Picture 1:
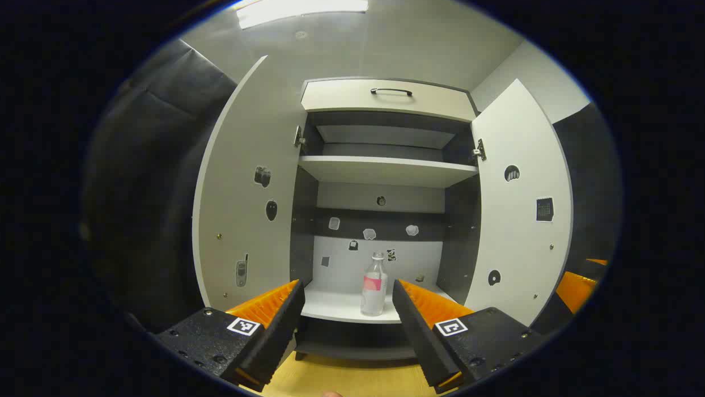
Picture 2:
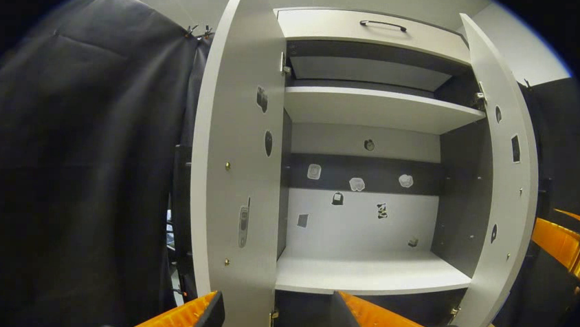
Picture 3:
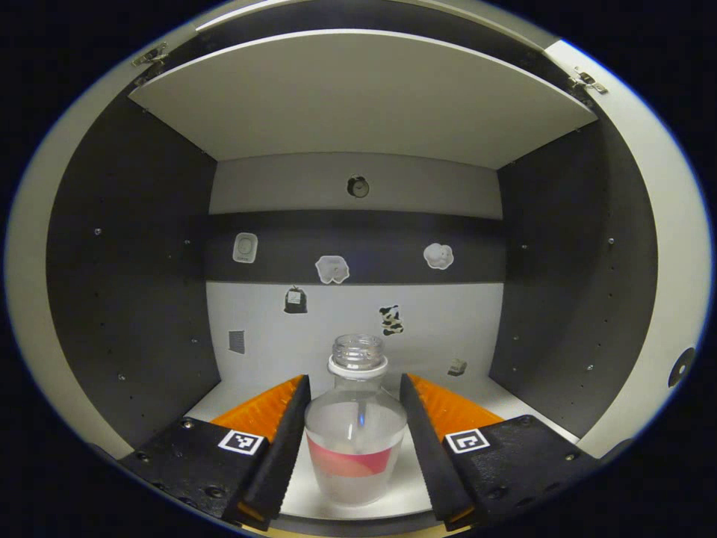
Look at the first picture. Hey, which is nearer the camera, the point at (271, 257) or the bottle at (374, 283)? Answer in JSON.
{"result": "point at (271, 257)"}
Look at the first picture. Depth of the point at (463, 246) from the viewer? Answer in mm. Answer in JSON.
{"result_mm": 450}
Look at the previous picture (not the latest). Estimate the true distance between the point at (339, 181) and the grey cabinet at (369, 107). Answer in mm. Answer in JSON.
{"result_mm": 273}
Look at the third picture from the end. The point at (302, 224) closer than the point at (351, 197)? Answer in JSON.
{"result": true}
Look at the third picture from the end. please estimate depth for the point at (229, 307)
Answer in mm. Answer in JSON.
{"result_mm": 165}
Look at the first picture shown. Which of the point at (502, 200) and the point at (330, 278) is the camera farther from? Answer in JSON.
{"result": "point at (330, 278)"}
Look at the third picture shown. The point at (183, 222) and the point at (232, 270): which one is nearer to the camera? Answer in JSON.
{"result": "point at (183, 222)"}
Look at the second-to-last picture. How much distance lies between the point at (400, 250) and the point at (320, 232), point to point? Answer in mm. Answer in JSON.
{"result_mm": 278}
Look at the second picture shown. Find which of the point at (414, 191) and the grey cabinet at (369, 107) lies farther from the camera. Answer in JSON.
{"result": "point at (414, 191)"}
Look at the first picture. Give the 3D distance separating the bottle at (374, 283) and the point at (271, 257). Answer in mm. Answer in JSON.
{"result_mm": 247}
